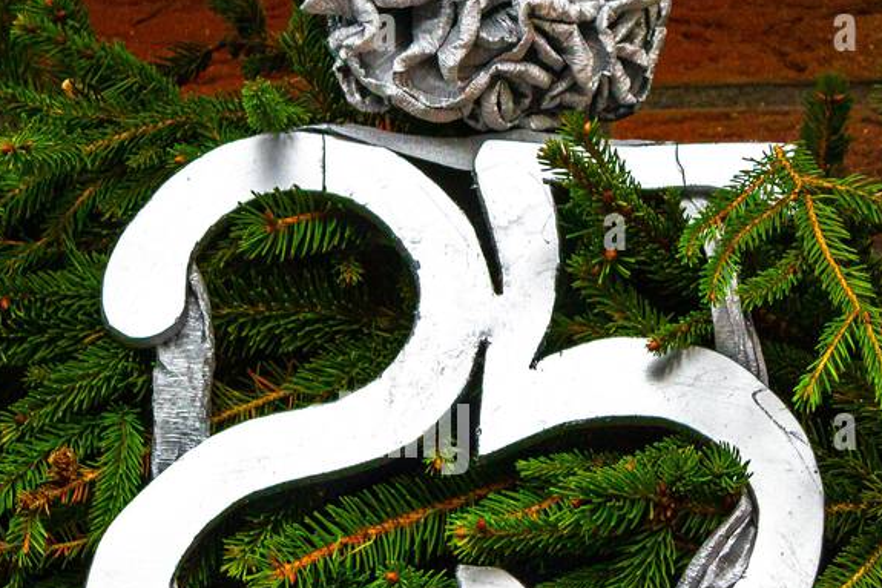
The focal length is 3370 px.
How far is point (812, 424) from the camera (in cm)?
127.5
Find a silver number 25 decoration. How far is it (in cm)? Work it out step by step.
Location: (411, 407)
Edge pixels: (112, 329), (818, 479)
Size in the image = √((818 − 112)² + (479 − 329)²) = 722 px
True size ≈ 27.1 cm
Depth = focal length × true size ÷ size in the image = 3370 × 27.1 ÷ 722 = 126.5 cm
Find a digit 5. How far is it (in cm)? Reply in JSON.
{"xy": [632, 399], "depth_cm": 126.5}
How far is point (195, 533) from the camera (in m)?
1.26
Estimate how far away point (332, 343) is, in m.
1.31
